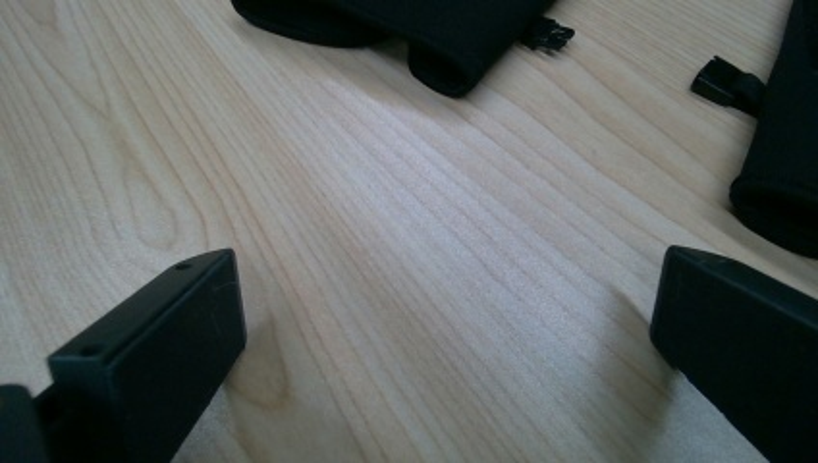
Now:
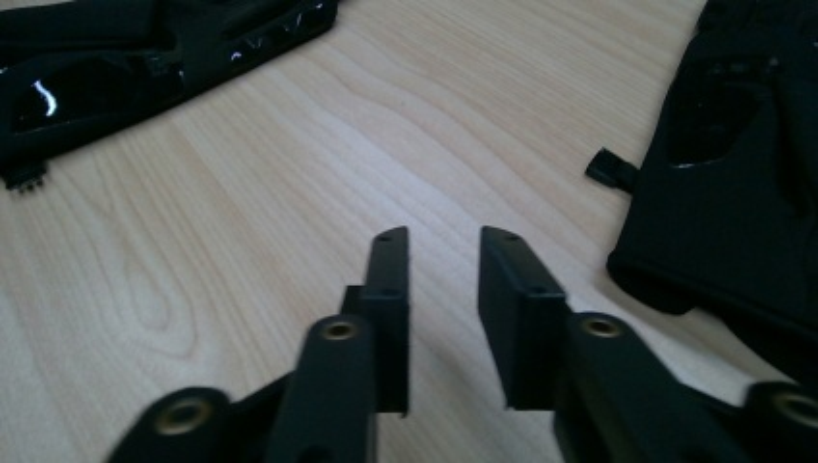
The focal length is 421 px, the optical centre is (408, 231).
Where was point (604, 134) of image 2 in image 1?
[712, 44]
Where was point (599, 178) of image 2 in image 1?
[709, 93]
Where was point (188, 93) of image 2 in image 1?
out of view
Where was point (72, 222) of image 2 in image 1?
[59, 120]
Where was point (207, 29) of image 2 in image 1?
out of view
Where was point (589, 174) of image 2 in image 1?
[695, 89]
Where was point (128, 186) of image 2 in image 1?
[128, 82]
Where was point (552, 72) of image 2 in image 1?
out of view
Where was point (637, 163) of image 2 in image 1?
[761, 76]
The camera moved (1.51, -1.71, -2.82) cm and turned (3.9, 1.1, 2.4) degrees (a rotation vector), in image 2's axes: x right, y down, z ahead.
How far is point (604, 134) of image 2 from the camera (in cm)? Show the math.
Same point in image 1: (712, 44)
Lens distortion: small
With the camera's turn undone = (712, 44) rotated by (-3.9, -1.1, -2.4) degrees = (685, 68)
Disparity in x = 685 - 604 = 81 px
Pixels from centre = 685 - 408 = 277 px
Depth = (focal length · move right - pixels from centre · move ahead) / disparity = (421 · 1.51 - 277 · (-2.82)) / 81 = (635.71 - (-781.14)) / 81 = 1416.85 / 81 = 17.5 cm
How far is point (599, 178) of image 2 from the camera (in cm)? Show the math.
Same point in image 1: (709, 93)
Lens distortion: small
With the camera's turn undone = (709, 93) rotated by (-3.9, -1.1, -2.4) degrees = (686, 114)
Disparity in x = 686 - 599 = 87 px
Pixels from centre = 686 - 408 = 278 px
Depth = (focal length · move right - pixels from centre · move ahead) / disparity = (421 · 1.51 - 278 · (-2.82)) / 87 = (635.71 - (-783.96)) / 87 = 1419.67 / 87 = 16.3 cm
